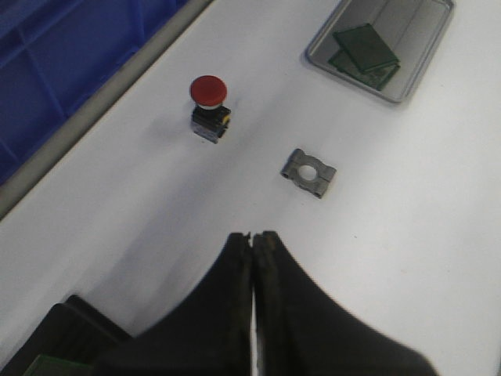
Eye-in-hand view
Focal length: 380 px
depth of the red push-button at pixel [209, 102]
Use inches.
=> From where the picture was taken, the red push-button at pixel [209, 102] is about 15.4 inches away.
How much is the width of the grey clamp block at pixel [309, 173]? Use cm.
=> To grasp the grey clamp block at pixel [309, 173], the gripper must open about 5.3 centimetres.
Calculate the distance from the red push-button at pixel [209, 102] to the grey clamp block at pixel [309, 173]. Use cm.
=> The direct distance between the red push-button at pixel [209, 102] and the grey clamp block at pixel [309, 173] works out to 14.1 centimetres.
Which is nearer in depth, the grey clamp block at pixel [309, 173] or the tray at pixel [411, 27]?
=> Looking at the grey clamp block at pixel [309, 173] and the tray at pixel [411, 27], what sits nearer the lens is the grey clamp block.
